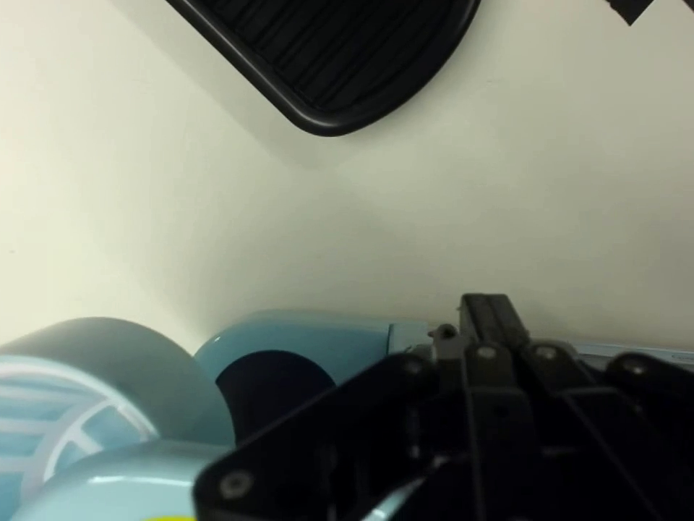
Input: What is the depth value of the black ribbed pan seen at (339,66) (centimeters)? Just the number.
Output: 33.3
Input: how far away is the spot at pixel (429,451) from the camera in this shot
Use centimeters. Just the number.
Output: 12.3
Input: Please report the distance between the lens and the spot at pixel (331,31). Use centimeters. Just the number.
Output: 33.1
